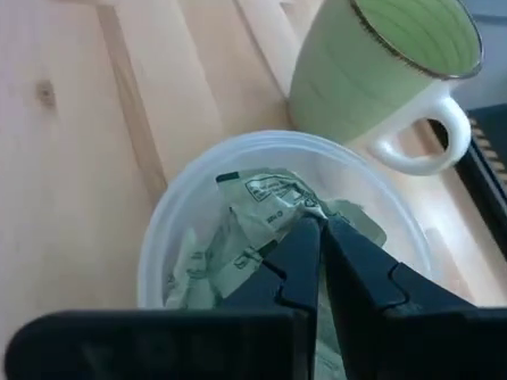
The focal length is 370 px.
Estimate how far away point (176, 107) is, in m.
0.227
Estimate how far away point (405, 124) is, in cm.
21.1
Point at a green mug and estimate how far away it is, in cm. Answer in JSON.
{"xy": [392, 49], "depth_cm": 16.4}
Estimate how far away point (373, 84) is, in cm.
18.0
